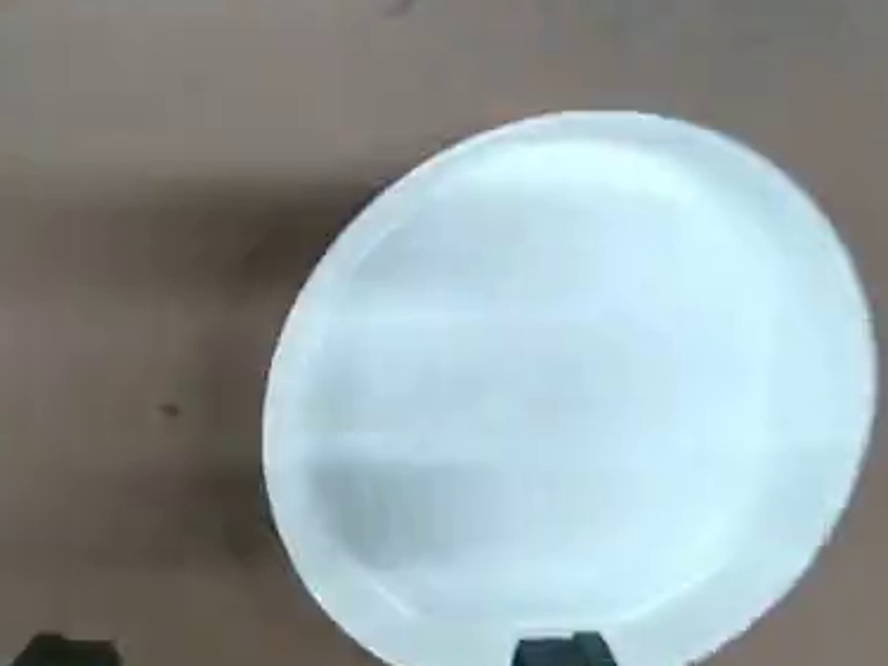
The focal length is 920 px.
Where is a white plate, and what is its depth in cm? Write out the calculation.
Position in the image: (575, 374)
Edge pixels: (266, 432), (875, 372)
Size in pixels = sqrt((875 - 266)**2 + (432 - 372)**2) = 612 px
Physical size ~ 18.8 cm
Distance from the camera = focal length * physical size / size in pixels = 920 * 18.8 / 612 = 28.3 cm
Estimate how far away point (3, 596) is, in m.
0.282
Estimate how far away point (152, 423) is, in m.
0.272
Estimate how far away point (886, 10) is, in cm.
26.5
